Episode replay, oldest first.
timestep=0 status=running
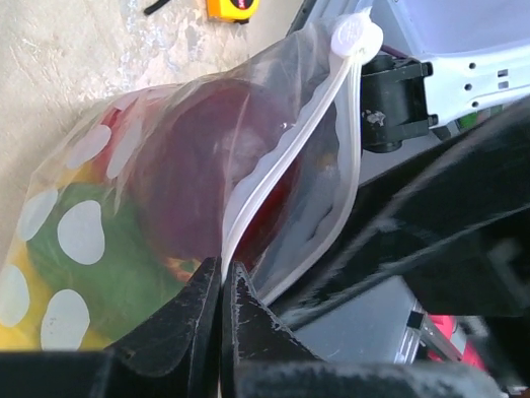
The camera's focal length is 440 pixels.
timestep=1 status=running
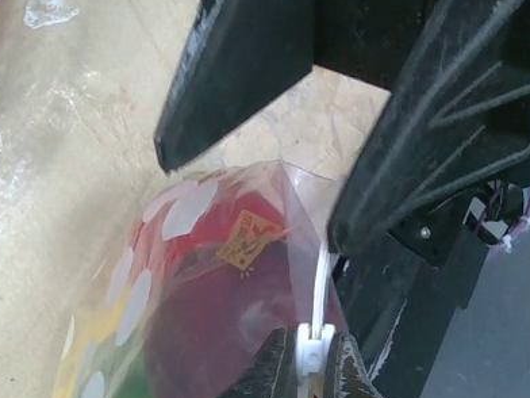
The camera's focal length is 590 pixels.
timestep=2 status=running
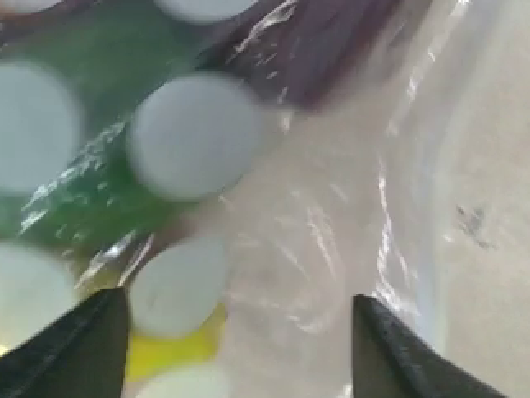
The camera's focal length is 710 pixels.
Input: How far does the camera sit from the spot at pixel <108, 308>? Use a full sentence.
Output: Looking through the camera, the spot at pixel <108, 308> is about 130mm away.
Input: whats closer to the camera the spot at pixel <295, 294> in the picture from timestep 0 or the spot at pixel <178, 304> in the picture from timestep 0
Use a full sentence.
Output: Between the spot at pixel <295, 294> in the picture from timestep 0 and the spot at pixel <178, 304> in the picture from timestep 0, the one more in the foreground is the spot at pixel <178, 304> in the picture from timestep 0.
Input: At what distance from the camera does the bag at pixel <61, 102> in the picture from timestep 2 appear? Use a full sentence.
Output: The bag at pixel <61, 102> in the picture from timestep 2 lies at roughly 160mm from the camera.
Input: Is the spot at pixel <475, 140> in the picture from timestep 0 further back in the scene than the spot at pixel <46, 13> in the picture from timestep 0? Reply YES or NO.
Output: NO
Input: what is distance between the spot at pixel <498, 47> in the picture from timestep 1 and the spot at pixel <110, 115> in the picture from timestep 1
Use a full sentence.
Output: Taking depth into account, the spot at pixel <498, 47> in the picture from timestep 1 and the spot at pixel <110, 115> in the picture from timestep 1 are 289mm apart.
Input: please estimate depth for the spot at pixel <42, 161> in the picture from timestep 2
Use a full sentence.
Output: The distance between the camera and the spot at pixel <42, 161> in the picture from timestep 2 comes out to 164mm.
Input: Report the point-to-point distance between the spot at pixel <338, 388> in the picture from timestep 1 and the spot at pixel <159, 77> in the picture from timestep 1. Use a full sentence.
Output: distance from the spot at pixel <338, 388> in the picture from timestep 1 to the spot at pixel <159, 77> in the picture from timestep 1 is roughly 340mm
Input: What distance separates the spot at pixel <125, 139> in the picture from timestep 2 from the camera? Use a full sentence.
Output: The spot at pixel <125, 139> in the picture from timestep 2 sits 165mm from the camera.
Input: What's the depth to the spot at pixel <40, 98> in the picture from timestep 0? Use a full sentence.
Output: The range from the camera to the spot at pixel <40, 98> in the picture from timestep 0 is 303mm.
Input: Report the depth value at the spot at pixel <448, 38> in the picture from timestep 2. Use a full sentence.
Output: Measured from the camera, the spot at pixel <448, 38> in the picture from timestep 2 is 243mm away.
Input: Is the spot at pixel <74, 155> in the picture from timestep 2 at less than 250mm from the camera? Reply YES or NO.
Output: YES
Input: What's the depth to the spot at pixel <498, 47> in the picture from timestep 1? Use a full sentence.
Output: Seen from the camera, the spot at pixel <498, 47> in the picture from timestep 1 lies at a depth of 147mm.
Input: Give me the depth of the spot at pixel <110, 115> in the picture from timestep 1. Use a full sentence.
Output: The spot at pixel <110, 115> in the picture from timestep 1 sits 390mm from the camera.
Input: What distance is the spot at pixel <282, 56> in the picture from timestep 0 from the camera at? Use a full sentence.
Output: From the lens, the spot at pixel <282, 56> in the picture from timestep 0 is about 159mm away.
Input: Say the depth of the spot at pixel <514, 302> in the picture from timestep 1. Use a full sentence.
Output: The camera depth at the spot at pixel <514, 302> in the picture from timestep 1 is 515mm.
